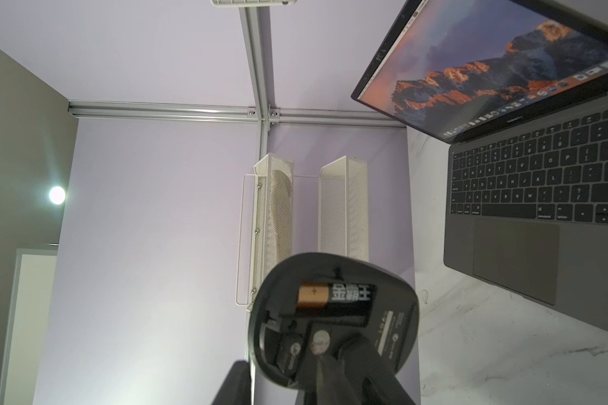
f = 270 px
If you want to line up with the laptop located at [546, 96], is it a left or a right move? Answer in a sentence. Relative to the gripper, the laptop is on the right.
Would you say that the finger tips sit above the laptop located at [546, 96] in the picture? No.
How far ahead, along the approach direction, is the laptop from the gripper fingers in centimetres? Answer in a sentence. The remaining forward travel before the fingers are even with the laptop is 26.5 cm.
